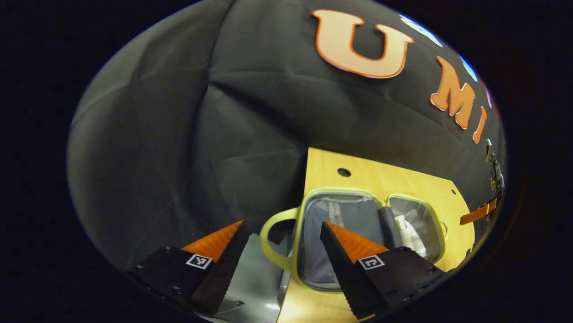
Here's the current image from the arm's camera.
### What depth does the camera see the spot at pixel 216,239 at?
0.098 m

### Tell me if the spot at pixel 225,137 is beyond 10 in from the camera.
yes

